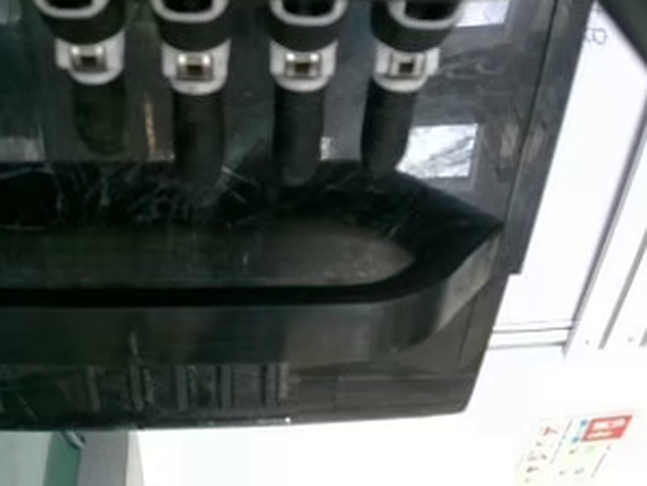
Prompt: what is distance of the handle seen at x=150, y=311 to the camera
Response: 23.6 centimeters.

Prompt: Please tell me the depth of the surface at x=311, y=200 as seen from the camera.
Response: 24.0 centimeters.

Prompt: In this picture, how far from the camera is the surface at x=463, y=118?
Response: 22.8 centimeters.

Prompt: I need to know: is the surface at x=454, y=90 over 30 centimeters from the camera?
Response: No.

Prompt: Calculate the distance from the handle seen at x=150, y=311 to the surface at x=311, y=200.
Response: 5.5 centimeters.

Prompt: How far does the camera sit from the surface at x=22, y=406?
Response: 30.0 centimeters.

